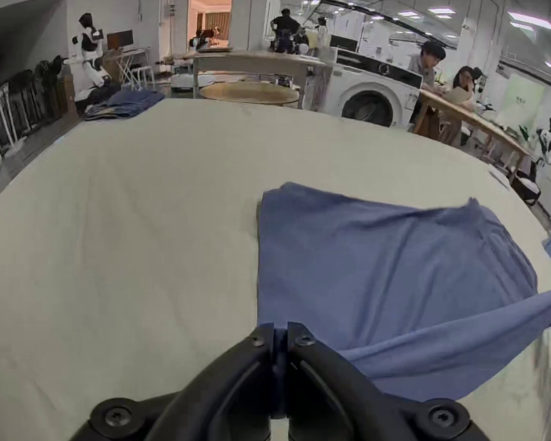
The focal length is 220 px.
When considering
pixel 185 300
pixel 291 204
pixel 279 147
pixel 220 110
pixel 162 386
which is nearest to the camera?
pixel 162 386

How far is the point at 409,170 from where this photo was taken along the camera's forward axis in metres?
0.548

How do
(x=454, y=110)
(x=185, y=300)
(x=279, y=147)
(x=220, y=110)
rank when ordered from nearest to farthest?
(x=185, y=300) < (x=279, y=147) < (x=220, y=110) < (x=454, y=110)

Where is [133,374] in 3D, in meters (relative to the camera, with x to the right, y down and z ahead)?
(-0.141, 0.151, 0.159)

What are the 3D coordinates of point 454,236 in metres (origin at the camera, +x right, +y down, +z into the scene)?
(0.348, 0.028, 0.347)

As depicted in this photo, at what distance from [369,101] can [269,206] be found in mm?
1265

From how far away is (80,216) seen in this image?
287mm

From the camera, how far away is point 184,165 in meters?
0.417

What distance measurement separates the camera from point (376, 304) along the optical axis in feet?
0.826

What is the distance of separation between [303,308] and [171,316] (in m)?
0.148

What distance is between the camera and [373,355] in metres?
0.202

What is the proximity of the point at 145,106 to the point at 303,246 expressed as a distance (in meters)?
0.762

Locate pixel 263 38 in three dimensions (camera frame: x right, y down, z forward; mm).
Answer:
(-302, -4523, 4413)

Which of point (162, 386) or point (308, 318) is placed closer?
point (162, 386)

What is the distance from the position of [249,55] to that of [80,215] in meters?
1.248

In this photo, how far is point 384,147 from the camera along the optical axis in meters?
0.634

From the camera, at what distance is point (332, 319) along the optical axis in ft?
0.771

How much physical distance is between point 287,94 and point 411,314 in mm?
1654

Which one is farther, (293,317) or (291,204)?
(291,204)

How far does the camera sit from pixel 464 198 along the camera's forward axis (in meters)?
0.494

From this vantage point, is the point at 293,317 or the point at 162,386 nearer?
the point at 162,386

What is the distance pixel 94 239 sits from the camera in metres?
0.262

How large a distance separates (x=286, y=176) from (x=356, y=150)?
27.3 cm
